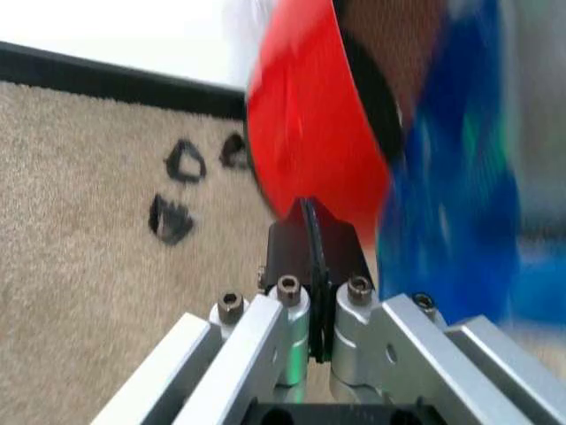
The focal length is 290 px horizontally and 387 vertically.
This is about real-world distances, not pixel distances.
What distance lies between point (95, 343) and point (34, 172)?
20.0cm

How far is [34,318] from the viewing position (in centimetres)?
30.6

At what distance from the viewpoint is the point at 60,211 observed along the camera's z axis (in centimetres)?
36.2

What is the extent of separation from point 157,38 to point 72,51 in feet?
0.403

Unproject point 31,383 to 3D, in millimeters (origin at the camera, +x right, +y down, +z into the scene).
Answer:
(-248, 126, 283)

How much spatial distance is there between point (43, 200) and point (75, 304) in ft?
0.391

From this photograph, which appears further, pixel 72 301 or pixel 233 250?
pixel 233 250

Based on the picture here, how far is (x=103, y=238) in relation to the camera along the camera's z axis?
0.364 metres

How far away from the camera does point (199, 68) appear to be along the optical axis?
0.455m

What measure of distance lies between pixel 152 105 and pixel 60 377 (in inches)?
12.57

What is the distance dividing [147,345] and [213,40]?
12.99 inches

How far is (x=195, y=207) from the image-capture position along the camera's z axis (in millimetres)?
421

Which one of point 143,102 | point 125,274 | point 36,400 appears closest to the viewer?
point 36,400

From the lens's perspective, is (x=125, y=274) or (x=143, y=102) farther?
(x=143, y=102)

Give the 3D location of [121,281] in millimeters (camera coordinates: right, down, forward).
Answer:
(-195, 61, 349)

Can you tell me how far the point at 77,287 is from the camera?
0.331m

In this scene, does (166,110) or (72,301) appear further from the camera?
(166,110)

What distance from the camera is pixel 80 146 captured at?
40.9cm

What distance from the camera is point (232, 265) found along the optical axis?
401 millimetres

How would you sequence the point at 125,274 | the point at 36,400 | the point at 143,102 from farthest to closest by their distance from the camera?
the point at 143,102
the point at 125,274
the point at 36,400

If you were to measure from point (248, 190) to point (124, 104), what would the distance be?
0.743 ft

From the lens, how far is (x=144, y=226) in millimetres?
387

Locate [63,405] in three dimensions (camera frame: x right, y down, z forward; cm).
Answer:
(-21.7, 14.3, 28.3)
